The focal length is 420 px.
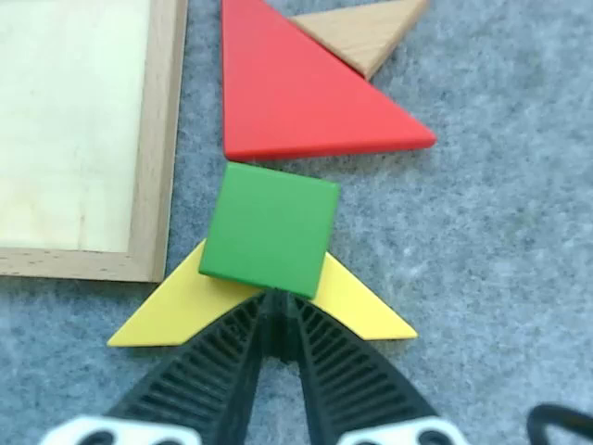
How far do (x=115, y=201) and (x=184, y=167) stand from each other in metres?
0.027

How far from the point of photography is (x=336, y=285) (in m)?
0.126

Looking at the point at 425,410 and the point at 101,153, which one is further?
the point at 101,153

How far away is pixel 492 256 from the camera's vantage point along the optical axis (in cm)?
13.2

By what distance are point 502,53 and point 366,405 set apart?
12.1 cm

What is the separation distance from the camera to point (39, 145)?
0.149 meters

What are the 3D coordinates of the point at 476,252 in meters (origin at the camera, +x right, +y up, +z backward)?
(0.053, -0.009, -0.132)

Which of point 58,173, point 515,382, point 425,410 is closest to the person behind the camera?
point 425,410

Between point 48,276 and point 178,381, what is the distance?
8.5 centimetres

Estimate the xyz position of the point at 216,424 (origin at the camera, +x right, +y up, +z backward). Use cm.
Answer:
(-1.7, -3.7, -7.8)

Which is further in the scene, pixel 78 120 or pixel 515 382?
pixel 78 120

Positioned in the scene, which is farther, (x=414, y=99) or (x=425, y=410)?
(x=414, y=99)

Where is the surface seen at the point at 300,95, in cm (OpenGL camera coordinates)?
(-0.2, 4.4, -14.3)

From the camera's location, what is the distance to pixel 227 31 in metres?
0.150

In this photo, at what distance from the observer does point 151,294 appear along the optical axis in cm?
14.0

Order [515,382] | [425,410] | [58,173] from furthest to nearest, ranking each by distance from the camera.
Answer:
[58,173] → [515,382] → [425,410]

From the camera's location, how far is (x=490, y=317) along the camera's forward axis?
129mm

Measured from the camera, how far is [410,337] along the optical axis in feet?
0.402

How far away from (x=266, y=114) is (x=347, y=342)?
0.269ft

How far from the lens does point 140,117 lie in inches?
5.86

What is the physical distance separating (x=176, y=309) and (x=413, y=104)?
4.01 inches

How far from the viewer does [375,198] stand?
137mm
